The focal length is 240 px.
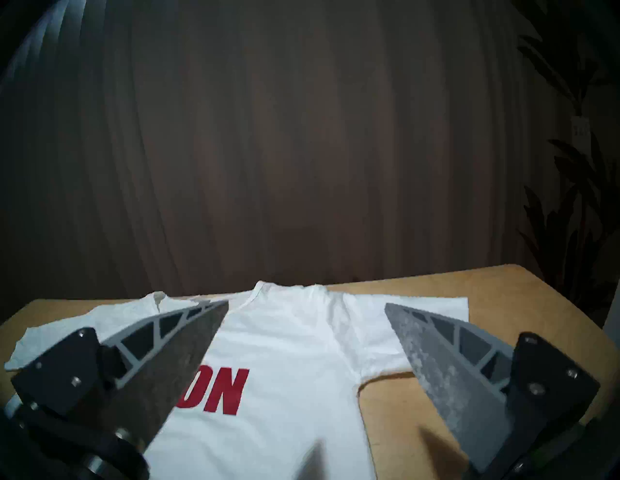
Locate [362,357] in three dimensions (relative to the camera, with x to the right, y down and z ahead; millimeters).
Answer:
(61, 130, 248)

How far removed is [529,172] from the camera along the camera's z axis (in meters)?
0.829

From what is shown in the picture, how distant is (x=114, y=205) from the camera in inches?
38.81

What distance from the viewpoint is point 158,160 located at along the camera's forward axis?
0.929m

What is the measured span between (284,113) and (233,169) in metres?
0.299

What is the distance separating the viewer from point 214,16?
754mm

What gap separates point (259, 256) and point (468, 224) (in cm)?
91.4

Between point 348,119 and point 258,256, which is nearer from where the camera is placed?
point 348,119

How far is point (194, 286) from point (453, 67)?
1437mm

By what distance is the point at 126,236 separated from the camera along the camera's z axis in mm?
1033

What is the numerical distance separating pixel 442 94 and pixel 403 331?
3.258ft

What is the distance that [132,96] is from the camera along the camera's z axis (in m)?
0.842

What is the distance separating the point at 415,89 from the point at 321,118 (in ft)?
1.184

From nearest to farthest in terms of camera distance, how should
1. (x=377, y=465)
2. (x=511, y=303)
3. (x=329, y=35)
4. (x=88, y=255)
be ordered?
(x=377, y=465) → (x=511, y=303) → (x=329, y=35) → (x=88, y=255)

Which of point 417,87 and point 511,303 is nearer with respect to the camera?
point 511,303

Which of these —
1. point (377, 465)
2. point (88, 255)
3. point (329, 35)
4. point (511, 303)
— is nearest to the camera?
point (377, 465)

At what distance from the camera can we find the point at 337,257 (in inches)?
41.38

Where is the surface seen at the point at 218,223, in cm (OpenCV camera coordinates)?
(-38.7, -6.3, 102.3)

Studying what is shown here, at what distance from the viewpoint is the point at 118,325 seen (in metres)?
0.357

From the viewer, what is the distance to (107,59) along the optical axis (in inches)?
30.54

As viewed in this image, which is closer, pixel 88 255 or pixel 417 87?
pixel 417 87

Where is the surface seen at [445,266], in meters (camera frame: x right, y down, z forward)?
(0.616, 0.125, 0.997)

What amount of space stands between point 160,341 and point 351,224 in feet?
3.139
